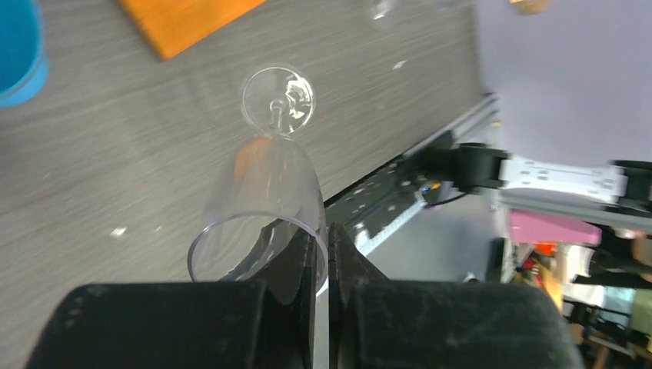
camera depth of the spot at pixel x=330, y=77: 49.3 cm
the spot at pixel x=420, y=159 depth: 64.8 cm
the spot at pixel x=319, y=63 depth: 47.7 cm
